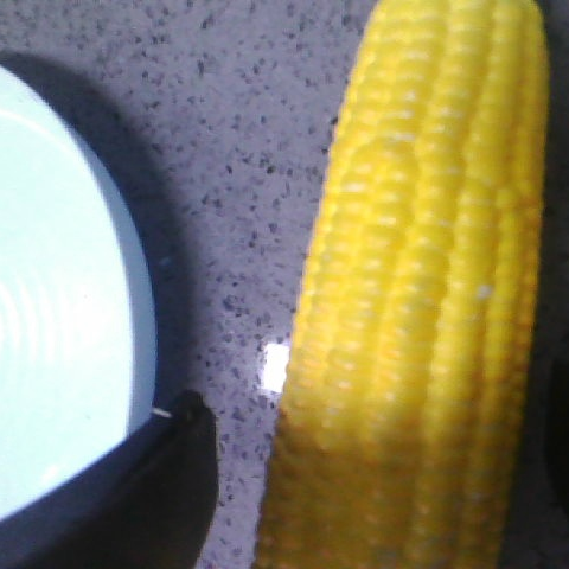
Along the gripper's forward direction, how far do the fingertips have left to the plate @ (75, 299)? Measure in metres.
The plate @ (75, 299) is 0.063 m ahead.
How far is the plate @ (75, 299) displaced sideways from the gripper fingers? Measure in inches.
3.6 in to the left, approximately.
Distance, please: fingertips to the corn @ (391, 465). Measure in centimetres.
2.0 cm away.
